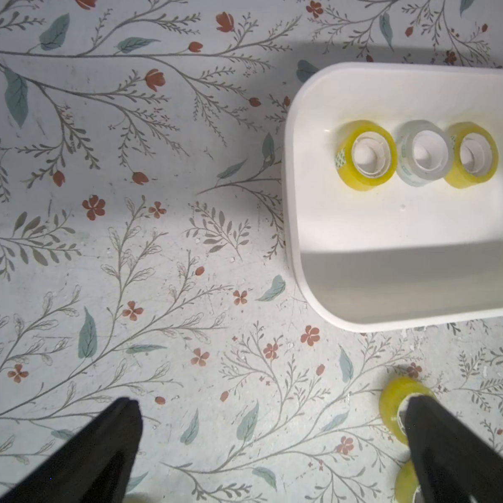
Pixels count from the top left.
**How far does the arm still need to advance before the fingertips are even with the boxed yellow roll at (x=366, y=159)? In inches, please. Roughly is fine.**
8 inches

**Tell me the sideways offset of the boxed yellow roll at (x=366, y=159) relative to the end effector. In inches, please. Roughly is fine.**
3 inches to the right

